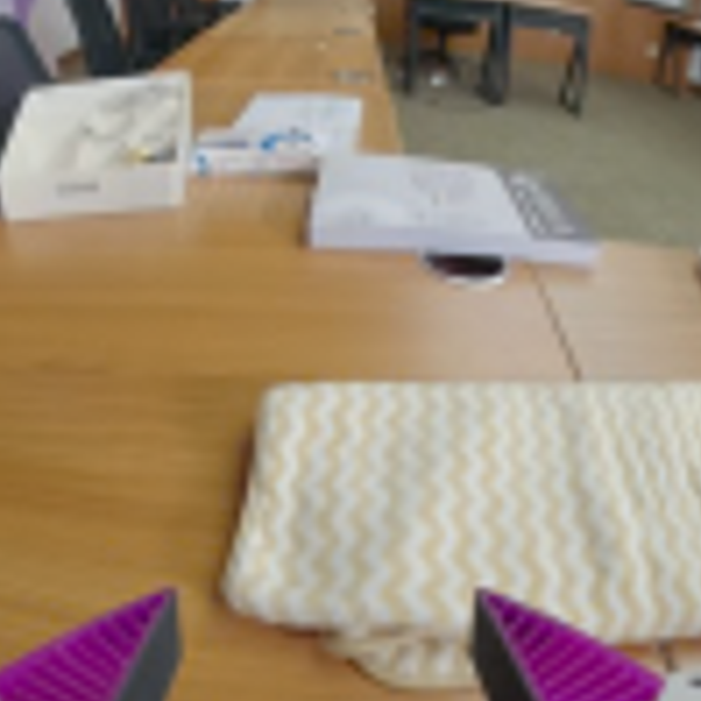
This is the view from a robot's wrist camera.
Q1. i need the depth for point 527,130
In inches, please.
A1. ~135.7 in.

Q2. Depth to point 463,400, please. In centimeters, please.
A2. ~38.3 cm.

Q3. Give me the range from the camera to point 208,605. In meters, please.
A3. ~0.290 m.

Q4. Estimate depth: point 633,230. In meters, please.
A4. ~2.451 m.

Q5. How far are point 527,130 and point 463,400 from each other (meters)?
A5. ~3.489 m.

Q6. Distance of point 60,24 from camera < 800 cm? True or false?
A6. True.

